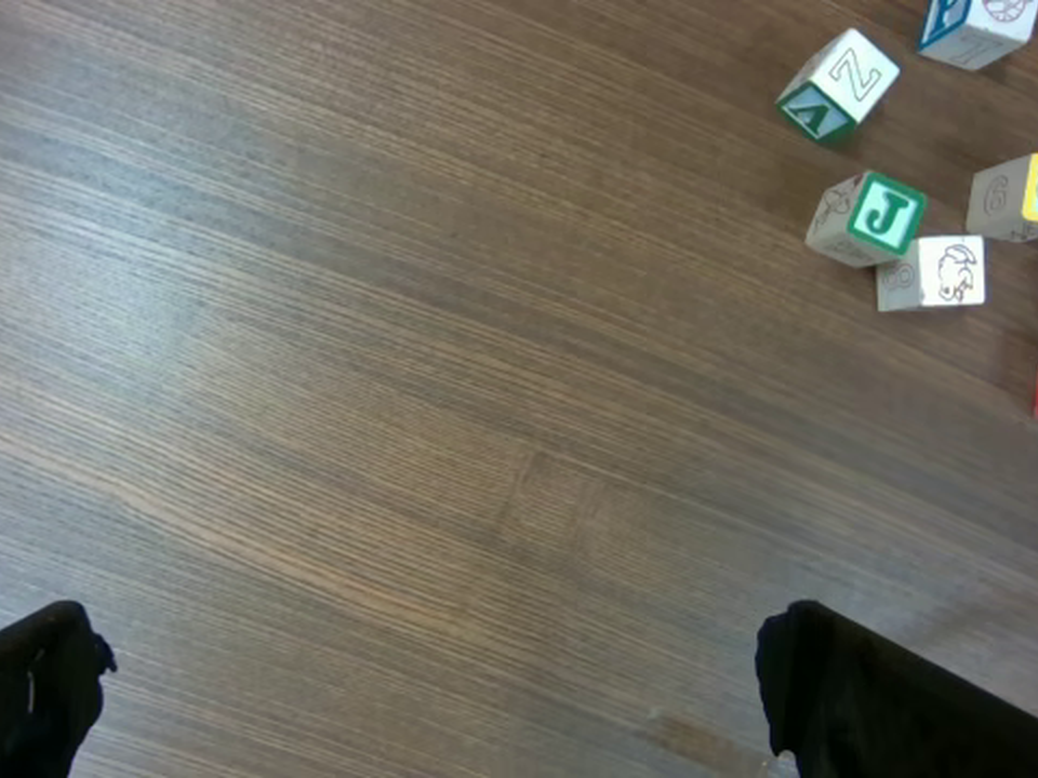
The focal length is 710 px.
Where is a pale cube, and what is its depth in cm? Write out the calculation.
Location: (850, 74)
Opposite edges: (812, 62), (865, 115)
Apparent span = sqrt((865 - 812)^2 + (115 - 62)^2) = 75 px
Physical span ≈ 3.3 cm
Depth = focal length * physical span / apparent span = 710 * 3.3 / 75 = 31.2 cm
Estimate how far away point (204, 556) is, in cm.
31.3
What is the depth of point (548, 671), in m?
0.326
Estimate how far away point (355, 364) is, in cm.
31.8
